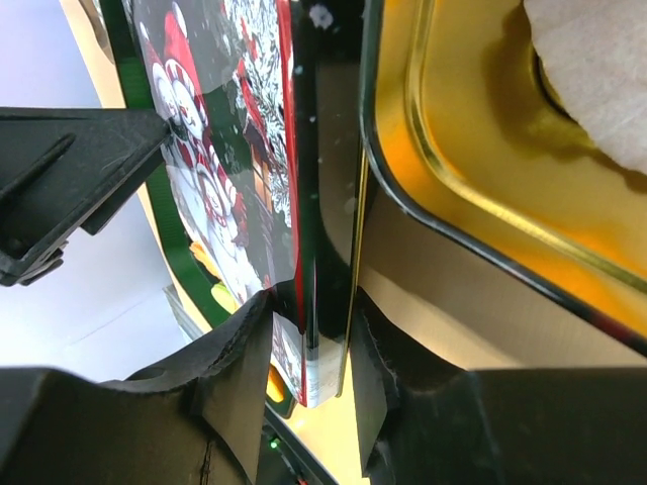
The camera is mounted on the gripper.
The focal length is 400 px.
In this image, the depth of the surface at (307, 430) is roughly 0.343m.
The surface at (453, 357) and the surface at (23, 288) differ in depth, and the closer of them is the surface at (453, 357).
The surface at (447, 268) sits 0.126m from the camera.
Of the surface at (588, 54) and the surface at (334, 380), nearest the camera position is the surface at (588, 54).
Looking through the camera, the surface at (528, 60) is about 0.083m away.
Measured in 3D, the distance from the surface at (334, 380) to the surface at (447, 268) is 0.061m.
